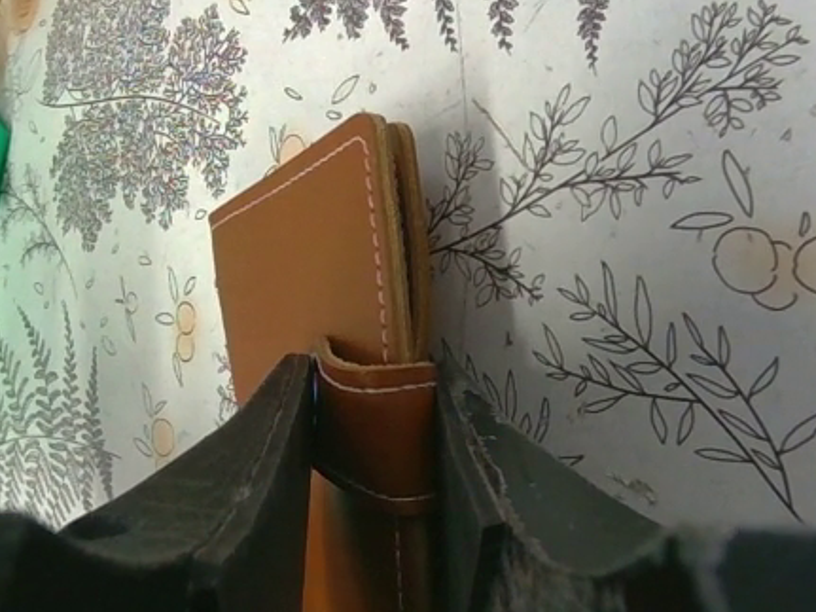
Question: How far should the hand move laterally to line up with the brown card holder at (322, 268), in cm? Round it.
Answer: left: 1cm

